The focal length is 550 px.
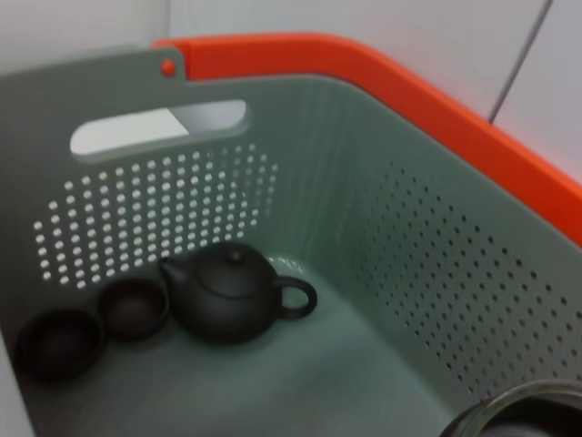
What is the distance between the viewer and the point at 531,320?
0.309 meters

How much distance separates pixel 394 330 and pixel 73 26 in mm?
488

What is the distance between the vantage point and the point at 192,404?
0.353m

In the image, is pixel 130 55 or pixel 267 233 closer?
pixel 130 55

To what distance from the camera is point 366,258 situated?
405 millimetres

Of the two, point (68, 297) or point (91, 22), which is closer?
point (68, 297)

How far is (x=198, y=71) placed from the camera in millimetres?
322

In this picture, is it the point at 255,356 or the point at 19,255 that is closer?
the point at 19,255

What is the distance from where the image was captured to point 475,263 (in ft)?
1.082

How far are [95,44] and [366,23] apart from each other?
400 millimetres

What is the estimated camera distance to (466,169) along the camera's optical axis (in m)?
0.312

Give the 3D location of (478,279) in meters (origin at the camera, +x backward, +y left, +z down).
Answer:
(-0.329, -0.108, 0.035)

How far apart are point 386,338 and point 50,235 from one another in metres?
0.243

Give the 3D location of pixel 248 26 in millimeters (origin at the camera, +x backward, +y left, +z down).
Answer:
(-482, 42, -169)

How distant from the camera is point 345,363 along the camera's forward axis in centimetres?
39.8

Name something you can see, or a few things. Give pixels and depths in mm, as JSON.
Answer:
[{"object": "black teapot", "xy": [233, 297], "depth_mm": 365}]

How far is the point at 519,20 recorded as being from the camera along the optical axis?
0.279 metres

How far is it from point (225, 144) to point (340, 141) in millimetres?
78
